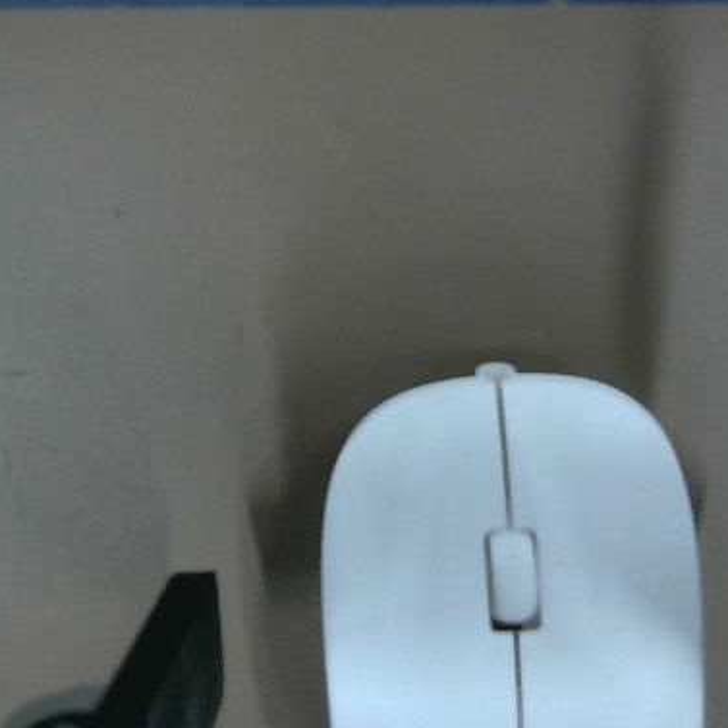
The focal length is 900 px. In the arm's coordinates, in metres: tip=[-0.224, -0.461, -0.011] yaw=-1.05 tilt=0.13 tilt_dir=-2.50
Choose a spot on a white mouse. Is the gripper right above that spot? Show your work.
White mouse: at (510, 557)
Going straight down, the gripper lands at: (483, 587)
Offset right in the picture ≈ 0.002 m
Offset up in the picture ≈ 0.022 m
Picture right, in the arm's axes = (cos(yaw), sin(yaw)) = (cos(-1.05), sin(-1.05)) = (0.498, -0.867)
Picture up, in the arm's axes = (-sin(yaw), cos(yaw)) = (0.867, 0.498)
Move = offset right × picture right + offset up × picture up = 0.002 × (0.498, -0.867) + 0.022 × (0.867, 0.498) = (0.020, 0.009) m
Target = tip + move = (-0.224, -0.461) + (0.020, 0.009) = (-0.204, -0.452) m
Distance to move = √(0.020² + 0.009²) = 0.022 m
Lined up (within 0.02 m)? 0.022 ≥ 0.02, so no
